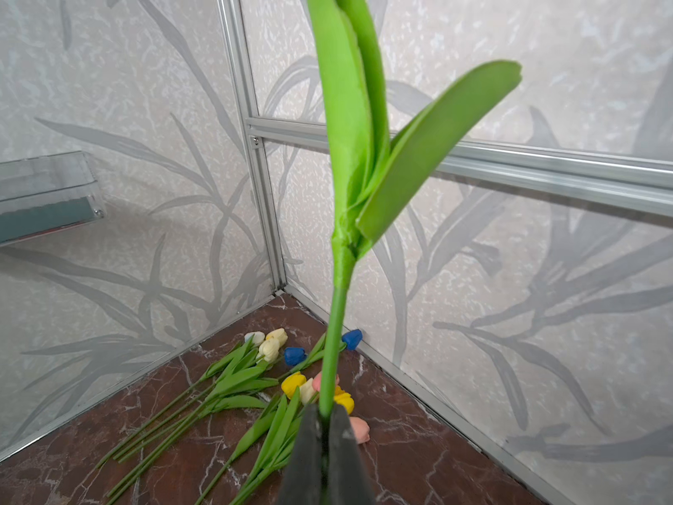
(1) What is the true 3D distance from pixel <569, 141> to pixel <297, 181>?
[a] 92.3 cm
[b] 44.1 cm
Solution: b
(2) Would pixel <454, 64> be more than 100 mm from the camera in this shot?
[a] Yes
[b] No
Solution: a
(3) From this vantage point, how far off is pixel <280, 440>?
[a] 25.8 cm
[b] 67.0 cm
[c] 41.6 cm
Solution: c
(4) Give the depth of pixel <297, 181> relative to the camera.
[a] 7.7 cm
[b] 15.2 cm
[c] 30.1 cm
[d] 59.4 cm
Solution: d
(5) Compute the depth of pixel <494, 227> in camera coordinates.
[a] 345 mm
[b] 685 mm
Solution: a
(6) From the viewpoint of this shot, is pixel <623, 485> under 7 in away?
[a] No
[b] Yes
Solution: a
